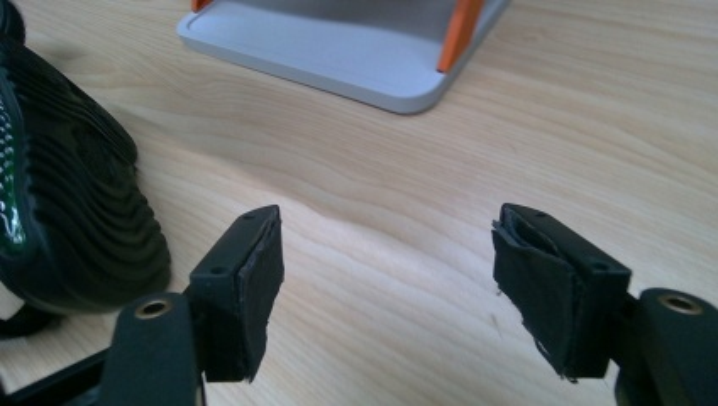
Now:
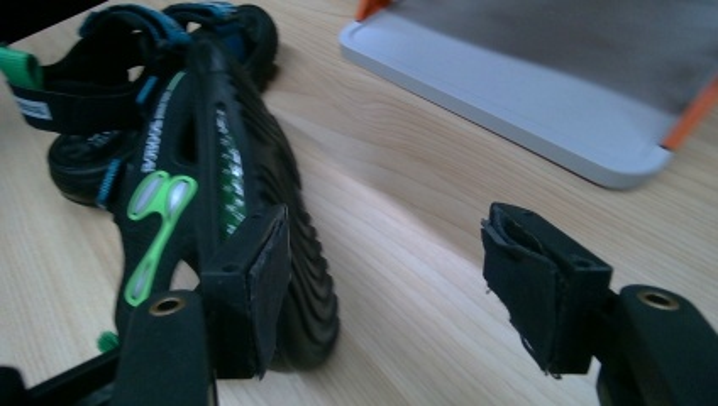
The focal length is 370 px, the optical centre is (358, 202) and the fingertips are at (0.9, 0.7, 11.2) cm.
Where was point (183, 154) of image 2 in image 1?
out of view
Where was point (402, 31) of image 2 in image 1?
[235, 15]
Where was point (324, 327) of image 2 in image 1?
[132, 268]
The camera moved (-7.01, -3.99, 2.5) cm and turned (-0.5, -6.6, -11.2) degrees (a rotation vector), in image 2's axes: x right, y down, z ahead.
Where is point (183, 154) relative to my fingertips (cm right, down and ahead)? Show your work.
Same point in image 1: out of view, so can't triangulate
Estimated depth ≈ 15.4 cm
Right of the camera = (x - centre x) × depth / focal length = (183 - 358) × 15.4 / 370 = -7.3 cm
Down from the camera = (y - centre y) × depth / focal length = (154 - 202) × 15.4 / 370 = -2.0 cm
Offset = (right, down, depth) - fingertips = (-7.3, -2.0, 15.4) - (0.9, 0.7, 11.2) = (-8.2, -2.7, 4.2) cm
Between the fingers? no
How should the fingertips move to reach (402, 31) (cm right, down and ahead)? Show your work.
Same point in image 1: (235, 15)
Lens distortion: small
Corrected for the turn = (235, 15) rotated by (0.5, 6.6, 11.2) degrees = (318, 0)
Disparity in x = 318 - 402 = -84 px
Pixels from centre = 318 - 358 = -40 px
Depth = (focal length × move right - pixels from centre × move ahead) / disparity = (370 × (-7.01) - (-40) × 2.5) / (-84) = (-2593.7 - (-100)) / (-84) = -2493.7 / (-84) = 29.7 cm
Right of the camera = (x - centre x) × depth / focal length = (402 - 358) × 29.7 / 370 = 3.5 cm
Down from the camera = (y - centre y) × depth / focal length = (31 - 202) × 29.7 / 370 = -13.7 cm
Offset = (right, down, depth) - fingertips = (3.5, -13.7, 29.7) - (0.9, 0.7, 11.2) = (2.6, -14.4, 18.5) cm
Between the fingers? no
